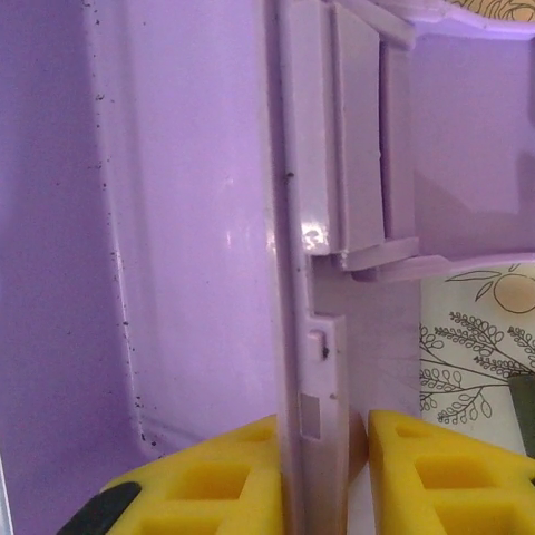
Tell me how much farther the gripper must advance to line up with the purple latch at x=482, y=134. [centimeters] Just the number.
4.0

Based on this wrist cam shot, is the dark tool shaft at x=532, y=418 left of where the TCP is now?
no

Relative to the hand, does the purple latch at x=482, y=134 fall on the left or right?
right

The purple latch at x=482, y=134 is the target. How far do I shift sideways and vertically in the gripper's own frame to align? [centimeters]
right 3.7 / up 5.6

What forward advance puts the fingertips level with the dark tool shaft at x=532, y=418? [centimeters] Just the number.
1.8

